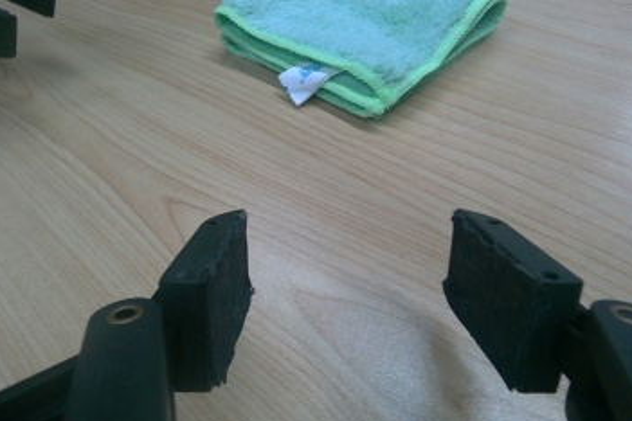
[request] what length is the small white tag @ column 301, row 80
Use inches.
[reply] 0.9 in
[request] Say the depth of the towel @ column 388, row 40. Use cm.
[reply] 19.8 cm
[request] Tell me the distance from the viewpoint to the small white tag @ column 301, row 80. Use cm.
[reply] 19.3 cm
